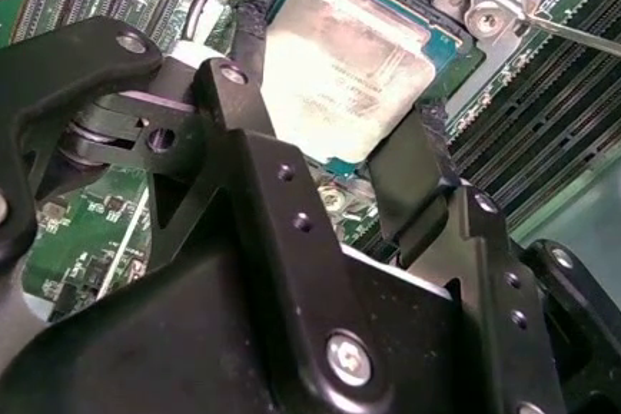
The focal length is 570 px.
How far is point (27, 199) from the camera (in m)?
0.067
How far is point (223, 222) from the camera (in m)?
0.086
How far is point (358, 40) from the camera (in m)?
0.139
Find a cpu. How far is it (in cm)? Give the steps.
Location: (349, 65)
Endpoints: (268, 25), (410, 107)
Apparent size = sqrt((410 - 268)**2 + (107 - 25)**2) = 164 px
Physical size ~ 4.3 cm
Depth = focal length * physical size / apparent size = 570 * 4.3 / 164 = 14.9 cm
